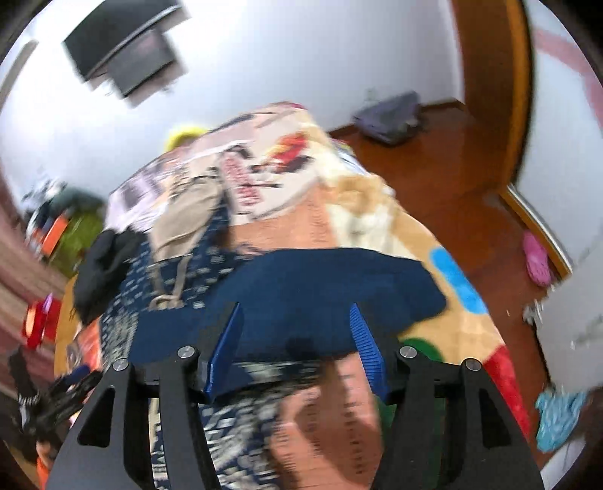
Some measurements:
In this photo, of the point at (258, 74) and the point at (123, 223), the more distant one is the point at (258, 74).
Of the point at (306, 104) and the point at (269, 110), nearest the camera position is the point at (269, 110).
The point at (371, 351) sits 3.2 inches from the camera.
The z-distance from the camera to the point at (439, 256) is 9.5 inches.
